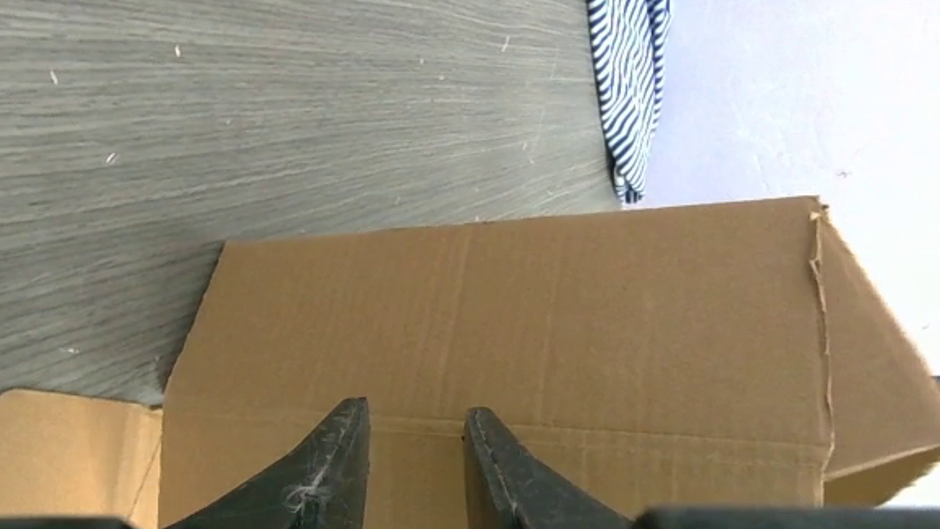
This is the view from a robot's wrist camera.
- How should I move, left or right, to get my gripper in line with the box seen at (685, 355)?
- right
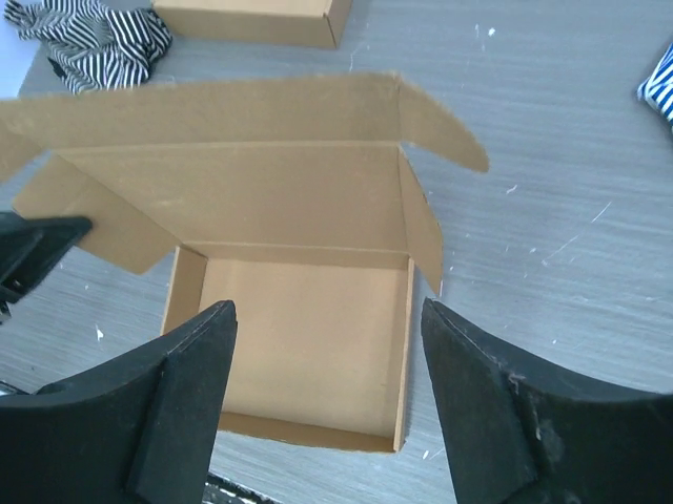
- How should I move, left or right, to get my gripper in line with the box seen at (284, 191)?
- left
